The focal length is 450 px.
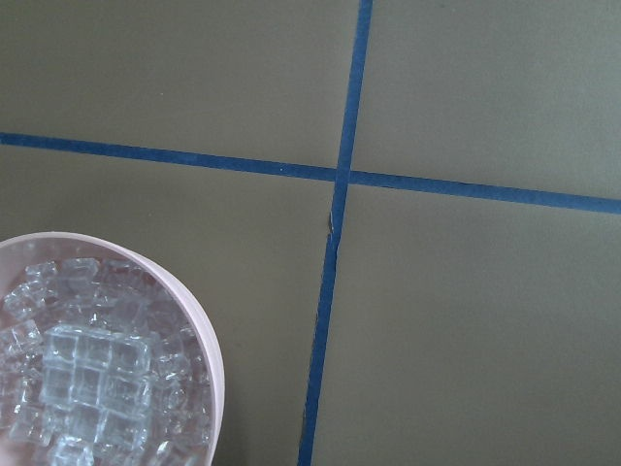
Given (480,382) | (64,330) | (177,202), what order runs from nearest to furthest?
(64,330), (480,382), (177,202)

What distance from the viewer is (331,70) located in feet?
1.130

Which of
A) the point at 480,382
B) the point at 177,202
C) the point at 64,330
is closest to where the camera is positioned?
the point at 64,330

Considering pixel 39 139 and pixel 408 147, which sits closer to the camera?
pixel 408 147

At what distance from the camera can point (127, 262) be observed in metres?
0.312

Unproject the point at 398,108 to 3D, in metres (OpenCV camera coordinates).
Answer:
(0.065, -0.093, 0.338)

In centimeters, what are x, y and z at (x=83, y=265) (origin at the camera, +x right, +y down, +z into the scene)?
(-15.9, 2.4, 31.3)

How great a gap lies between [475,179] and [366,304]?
0.404 ft

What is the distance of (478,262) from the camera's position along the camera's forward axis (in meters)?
0.329

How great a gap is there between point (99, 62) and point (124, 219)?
13.1 cm

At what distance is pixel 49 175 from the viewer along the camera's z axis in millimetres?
371

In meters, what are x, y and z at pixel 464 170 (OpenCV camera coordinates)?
(0.113, -0.045, 0.331)

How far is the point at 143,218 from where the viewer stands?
0.360m

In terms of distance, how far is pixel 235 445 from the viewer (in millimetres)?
347

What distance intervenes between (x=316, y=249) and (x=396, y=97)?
129 mm

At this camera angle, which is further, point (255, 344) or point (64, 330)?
point (255, 344)

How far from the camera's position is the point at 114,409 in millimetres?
297

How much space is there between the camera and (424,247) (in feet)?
1.095

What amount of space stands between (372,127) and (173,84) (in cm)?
16.3

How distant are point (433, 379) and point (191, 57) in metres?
0.311

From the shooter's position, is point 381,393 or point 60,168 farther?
point 60,168

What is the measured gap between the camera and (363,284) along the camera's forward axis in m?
0.339

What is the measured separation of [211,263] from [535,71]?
282 mm
